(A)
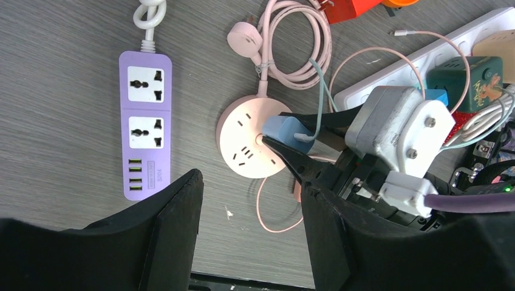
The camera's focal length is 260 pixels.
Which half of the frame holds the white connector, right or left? right
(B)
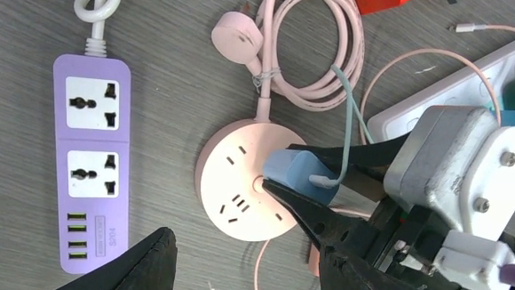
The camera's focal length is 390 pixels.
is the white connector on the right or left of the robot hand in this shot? right
